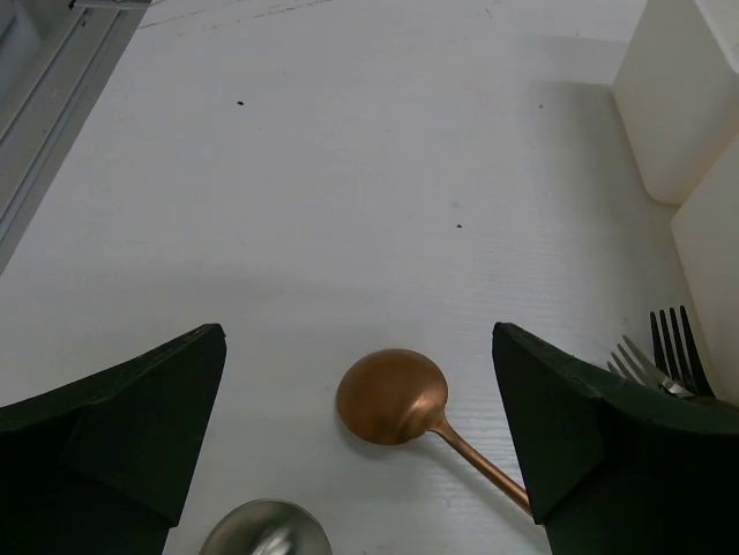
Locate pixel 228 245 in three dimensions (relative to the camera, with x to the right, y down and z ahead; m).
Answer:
(-0.081, -0.021, 0.251)

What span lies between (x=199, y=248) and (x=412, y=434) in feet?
0.500

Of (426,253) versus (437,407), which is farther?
(426,253)

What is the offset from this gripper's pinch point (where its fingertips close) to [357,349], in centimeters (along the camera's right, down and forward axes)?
(-0.2, 1.6, 7.3)

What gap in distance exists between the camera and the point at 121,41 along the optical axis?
356 mm

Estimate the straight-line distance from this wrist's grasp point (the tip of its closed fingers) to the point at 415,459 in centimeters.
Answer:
8.1

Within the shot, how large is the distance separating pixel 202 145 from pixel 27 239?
0.113m

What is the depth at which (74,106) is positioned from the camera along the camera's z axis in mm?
315

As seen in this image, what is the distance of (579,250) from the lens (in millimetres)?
262

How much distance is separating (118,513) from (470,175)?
0.257 meters

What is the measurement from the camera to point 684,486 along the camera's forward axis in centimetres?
5.8

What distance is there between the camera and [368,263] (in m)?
0.250

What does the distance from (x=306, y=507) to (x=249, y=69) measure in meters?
0.299

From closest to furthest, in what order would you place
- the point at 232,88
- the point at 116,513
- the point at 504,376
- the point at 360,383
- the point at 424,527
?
the point at 116,513 < the point at 504,376 < the point at 424,527 < the point at 360,383 < the point at 232,88

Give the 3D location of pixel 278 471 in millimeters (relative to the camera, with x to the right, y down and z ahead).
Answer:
(-40, 80, 192)

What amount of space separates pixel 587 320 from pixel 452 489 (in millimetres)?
114

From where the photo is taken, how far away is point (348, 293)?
239 millimetres

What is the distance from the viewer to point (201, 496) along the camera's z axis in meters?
0.185

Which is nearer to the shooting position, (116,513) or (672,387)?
(116,513)

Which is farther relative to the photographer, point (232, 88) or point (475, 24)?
point (475, 24)

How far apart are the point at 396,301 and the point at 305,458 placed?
0.293 feet

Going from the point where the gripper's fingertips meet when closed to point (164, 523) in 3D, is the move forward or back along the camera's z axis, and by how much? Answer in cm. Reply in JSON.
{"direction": "back", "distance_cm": 4.1}

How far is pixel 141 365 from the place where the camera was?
0.343 ft

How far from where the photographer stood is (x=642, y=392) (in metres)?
0.086

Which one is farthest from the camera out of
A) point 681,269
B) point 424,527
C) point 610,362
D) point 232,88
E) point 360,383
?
point 232,88

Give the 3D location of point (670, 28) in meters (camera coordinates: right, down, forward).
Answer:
(0.178, -0.152, 0.267)

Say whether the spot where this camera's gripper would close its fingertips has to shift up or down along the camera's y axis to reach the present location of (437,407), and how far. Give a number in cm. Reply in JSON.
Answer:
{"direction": "down", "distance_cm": 3.7}
